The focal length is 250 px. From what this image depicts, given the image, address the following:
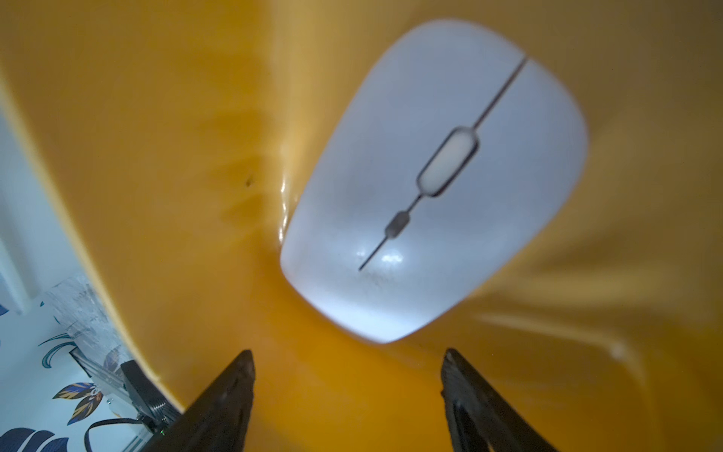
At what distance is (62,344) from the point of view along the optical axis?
1.595 ft

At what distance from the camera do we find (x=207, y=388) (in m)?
0.07

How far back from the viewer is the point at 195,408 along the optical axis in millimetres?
67

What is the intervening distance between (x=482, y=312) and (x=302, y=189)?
0.287ft

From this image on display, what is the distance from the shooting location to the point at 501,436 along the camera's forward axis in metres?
0.06

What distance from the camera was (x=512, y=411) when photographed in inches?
2.56

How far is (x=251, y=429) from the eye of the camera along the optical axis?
9.3 cm

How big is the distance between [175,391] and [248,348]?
0.03 metres

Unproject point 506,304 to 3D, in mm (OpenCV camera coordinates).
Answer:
(59, 29, 96)

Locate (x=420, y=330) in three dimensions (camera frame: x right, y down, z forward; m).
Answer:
(0.032, 0.047, 0.117)

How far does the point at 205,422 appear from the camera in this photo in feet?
0.21

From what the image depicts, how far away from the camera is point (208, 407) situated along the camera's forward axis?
67 mm

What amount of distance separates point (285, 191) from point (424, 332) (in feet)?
0.29

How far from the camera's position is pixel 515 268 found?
0.293ft

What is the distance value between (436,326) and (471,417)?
3.9 cm

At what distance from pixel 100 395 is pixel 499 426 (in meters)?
0.81

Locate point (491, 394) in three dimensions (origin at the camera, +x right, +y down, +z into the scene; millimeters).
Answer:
(39, 45, 70)
